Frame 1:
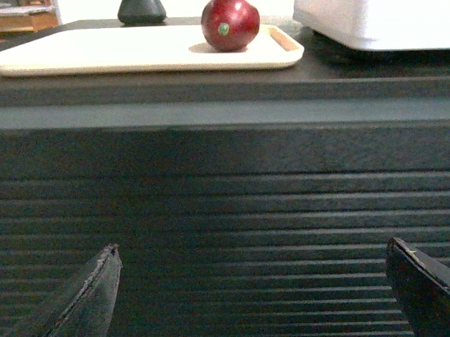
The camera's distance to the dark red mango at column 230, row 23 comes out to 34.0 cm.
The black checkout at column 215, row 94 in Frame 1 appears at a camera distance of 28.2 cm.
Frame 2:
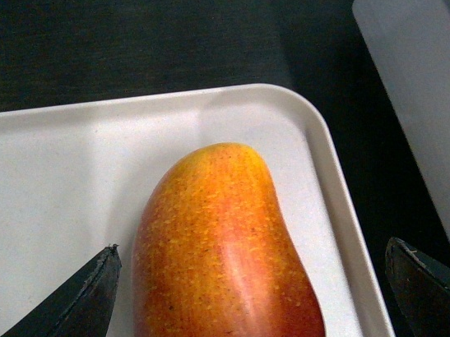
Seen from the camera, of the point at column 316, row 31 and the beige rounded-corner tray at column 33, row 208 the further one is the point at column 316, row 31.
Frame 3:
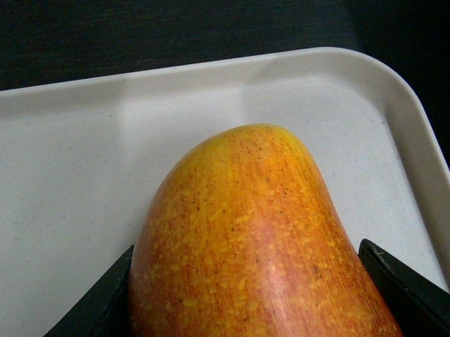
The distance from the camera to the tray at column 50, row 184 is 12.8 cm.
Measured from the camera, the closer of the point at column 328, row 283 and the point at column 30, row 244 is the point at column 328, row 283.
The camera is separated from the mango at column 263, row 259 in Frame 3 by 6.4 cm.
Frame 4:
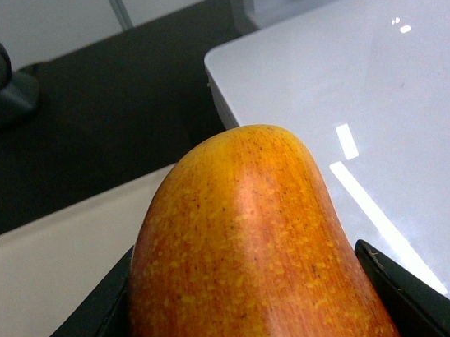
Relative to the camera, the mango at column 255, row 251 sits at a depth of 6.7 cm.
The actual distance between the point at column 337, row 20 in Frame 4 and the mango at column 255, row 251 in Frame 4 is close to 32.9 cm.
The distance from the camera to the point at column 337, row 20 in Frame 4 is 33.2 cm.
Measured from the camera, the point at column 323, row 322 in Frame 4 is 6.2 cm away.
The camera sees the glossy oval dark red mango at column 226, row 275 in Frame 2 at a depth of 9.8 cm.
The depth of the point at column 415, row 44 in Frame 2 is 14.9 cm.
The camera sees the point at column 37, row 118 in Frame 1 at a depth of 28.8 cm.
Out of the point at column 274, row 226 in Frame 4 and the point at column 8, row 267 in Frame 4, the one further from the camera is the point at column 8, row 267 in Frame 4.
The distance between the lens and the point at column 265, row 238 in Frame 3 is 6.6 cm.
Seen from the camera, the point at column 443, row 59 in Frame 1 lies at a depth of 31.8 cm.
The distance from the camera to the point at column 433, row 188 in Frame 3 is 11.7 cm.
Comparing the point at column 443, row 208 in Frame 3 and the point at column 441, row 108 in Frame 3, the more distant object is the point at column 441, row 108 in Frame 3.
